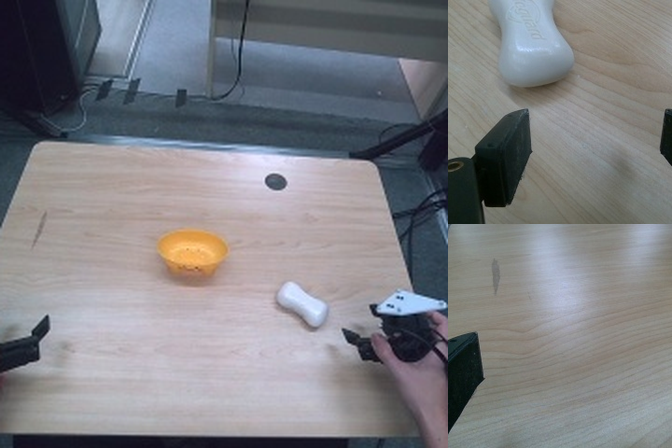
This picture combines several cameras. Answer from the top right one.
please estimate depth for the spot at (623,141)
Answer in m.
0.14 m
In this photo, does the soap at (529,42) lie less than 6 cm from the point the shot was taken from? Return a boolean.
false
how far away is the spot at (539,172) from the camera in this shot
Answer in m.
0.13 m
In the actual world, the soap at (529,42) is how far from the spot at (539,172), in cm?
8 cm
